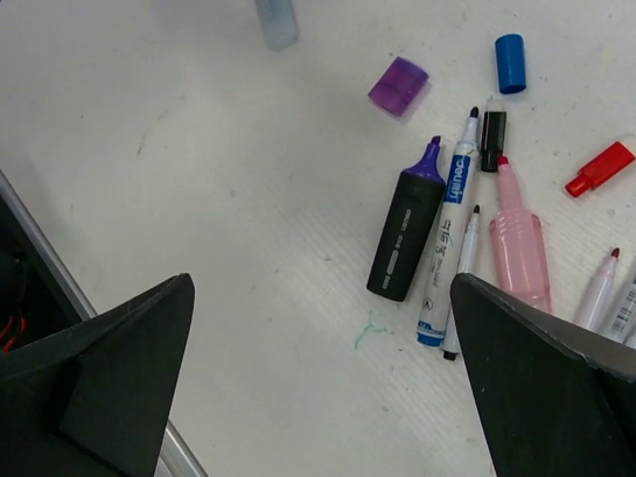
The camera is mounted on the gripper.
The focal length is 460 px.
(1) Estimate the camera's range to the pink highlighter @ (519, 255). Roughly is fine.
Solution: Approximately 0.24 m
(2) how long is the thing, the black highlighter @ (421, 186)
Roughly is fine.
Solution: Approximately 0.10 m
